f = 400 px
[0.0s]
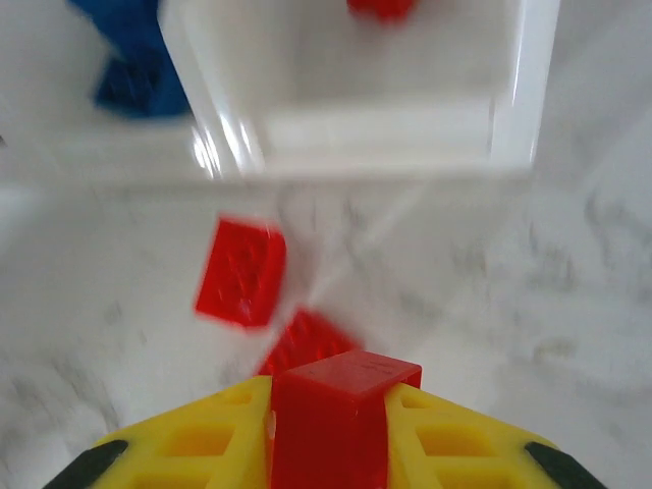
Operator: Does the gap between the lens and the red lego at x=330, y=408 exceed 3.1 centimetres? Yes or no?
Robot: Yes
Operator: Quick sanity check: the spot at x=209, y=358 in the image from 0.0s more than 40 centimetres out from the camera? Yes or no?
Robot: No
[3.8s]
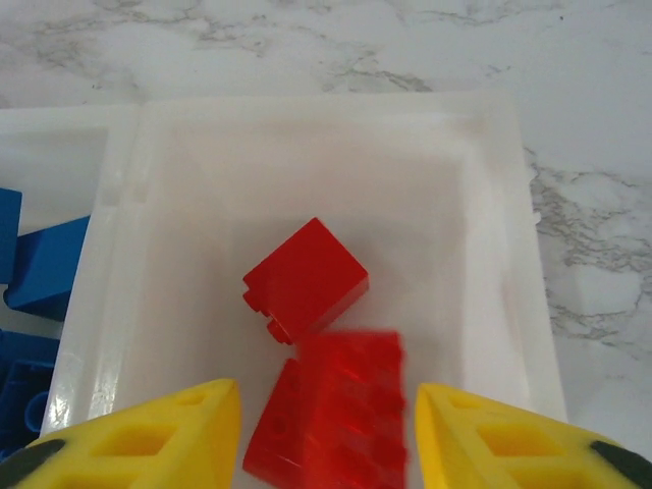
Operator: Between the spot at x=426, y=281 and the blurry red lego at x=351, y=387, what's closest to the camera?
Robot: The blurry red lego at x=351, y=387
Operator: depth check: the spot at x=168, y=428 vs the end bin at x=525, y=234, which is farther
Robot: The end bin at x=525, y=234
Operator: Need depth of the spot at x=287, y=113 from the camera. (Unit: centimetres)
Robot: About 13.0 centimetres
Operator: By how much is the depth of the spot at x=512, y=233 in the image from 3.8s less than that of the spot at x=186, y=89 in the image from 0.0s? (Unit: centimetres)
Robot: 4.5 centimetres
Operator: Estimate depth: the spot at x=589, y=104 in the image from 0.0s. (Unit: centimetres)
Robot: About 16.6 centimetres
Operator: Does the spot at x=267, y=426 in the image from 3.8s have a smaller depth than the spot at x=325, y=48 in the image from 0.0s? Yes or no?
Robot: Yes
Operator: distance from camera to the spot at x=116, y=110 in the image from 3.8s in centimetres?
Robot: About 13.3 centimetres
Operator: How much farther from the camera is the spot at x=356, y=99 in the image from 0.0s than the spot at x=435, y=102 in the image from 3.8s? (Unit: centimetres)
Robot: 7.2 centimetres
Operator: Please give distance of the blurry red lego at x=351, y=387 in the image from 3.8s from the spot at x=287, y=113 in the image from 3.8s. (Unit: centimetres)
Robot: About 9.1 centimetres
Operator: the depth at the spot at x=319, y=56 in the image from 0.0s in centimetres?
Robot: About 21.0 centimetres
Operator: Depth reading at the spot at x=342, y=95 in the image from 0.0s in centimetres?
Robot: About 20.2 centimetres
